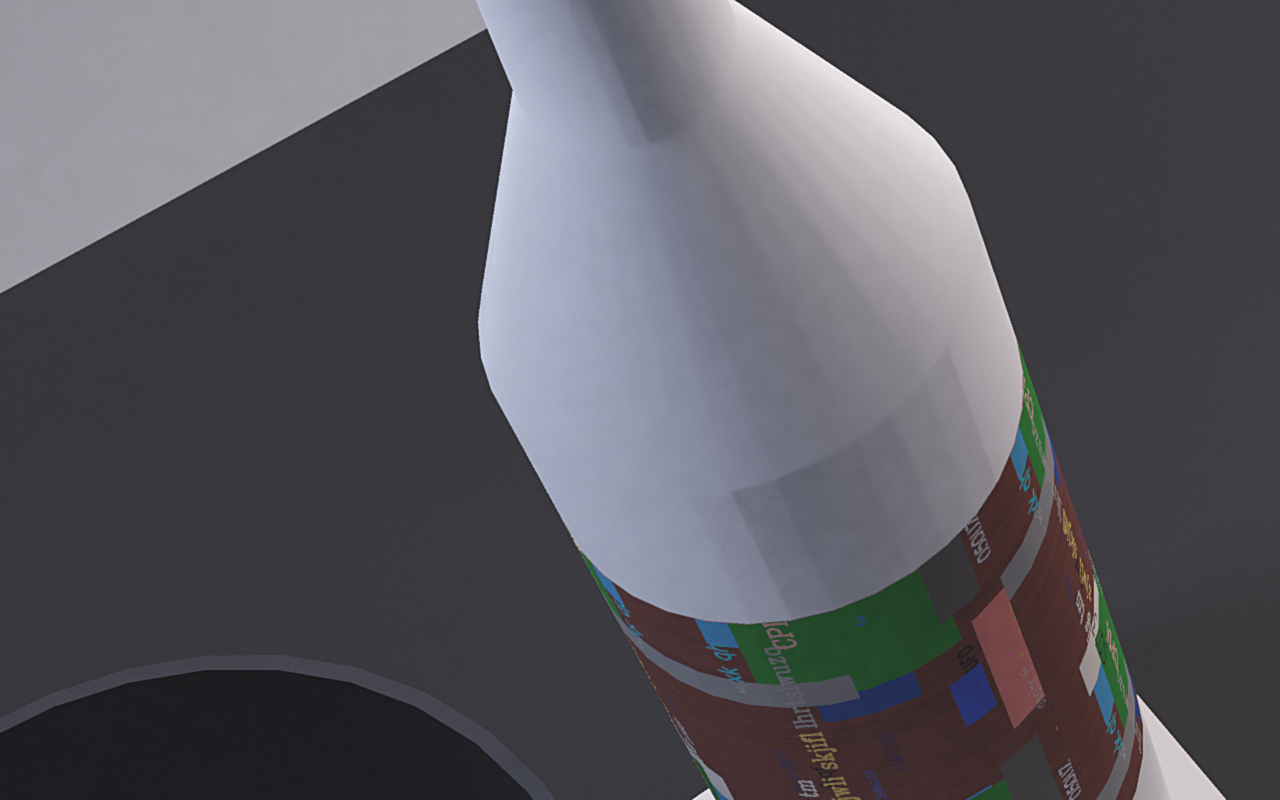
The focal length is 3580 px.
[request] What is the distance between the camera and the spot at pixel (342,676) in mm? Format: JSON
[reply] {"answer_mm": 621}
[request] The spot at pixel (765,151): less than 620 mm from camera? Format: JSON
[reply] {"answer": true}
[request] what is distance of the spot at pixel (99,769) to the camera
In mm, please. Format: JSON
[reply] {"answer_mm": 652}
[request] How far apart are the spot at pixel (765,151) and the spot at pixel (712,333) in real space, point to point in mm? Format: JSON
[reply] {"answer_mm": 27}
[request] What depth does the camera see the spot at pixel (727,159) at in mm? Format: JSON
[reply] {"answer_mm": 484}
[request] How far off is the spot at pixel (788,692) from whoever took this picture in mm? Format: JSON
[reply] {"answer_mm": 553}
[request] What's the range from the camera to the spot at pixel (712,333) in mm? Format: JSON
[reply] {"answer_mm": 494}
